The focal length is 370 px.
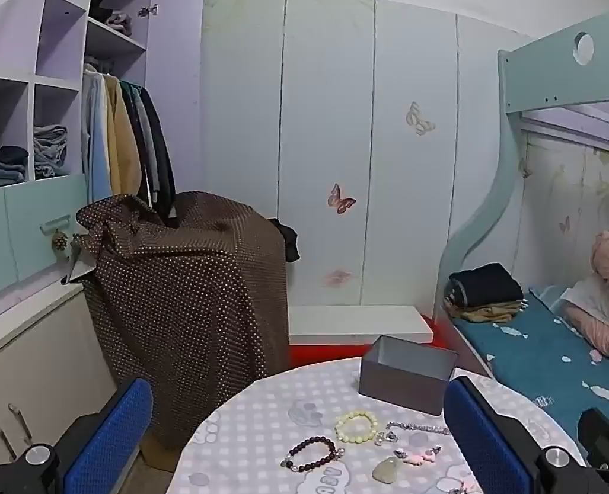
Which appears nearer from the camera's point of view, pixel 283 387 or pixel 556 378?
pixel 283 387

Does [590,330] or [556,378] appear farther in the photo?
[590,330]

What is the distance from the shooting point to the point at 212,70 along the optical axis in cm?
144.3

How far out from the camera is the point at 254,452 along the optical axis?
42.2 cm

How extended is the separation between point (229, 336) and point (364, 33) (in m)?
1.371

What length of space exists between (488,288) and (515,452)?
5.050ft

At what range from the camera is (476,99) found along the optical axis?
1462 millimetres

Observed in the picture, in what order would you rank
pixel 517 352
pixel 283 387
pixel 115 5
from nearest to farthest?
1. pixel 283 387
2. pixel 517 352
3. pixel 115 5

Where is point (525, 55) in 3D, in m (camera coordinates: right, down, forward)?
(0.931, -0.834, 1.177)

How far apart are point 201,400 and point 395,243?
109.1 centimetres

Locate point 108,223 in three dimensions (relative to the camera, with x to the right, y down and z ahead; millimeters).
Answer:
(-557, -77, 930)

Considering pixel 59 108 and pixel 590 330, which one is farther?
pixel 590 330

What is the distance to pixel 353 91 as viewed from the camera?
1.478m

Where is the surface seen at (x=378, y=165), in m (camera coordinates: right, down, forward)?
(0.324, -0.361, 1.554)

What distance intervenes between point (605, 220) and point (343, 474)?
209.2cm

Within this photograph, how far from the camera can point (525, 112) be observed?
1420 millimetres

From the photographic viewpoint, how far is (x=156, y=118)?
1.327m

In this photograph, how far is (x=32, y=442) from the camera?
1.800 feet

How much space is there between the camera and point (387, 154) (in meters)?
1.540

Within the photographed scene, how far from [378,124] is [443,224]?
21.38 inches

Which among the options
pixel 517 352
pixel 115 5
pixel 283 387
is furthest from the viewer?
pixel 115 5

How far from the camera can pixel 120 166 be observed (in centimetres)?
107.3

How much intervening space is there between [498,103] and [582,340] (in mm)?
1133
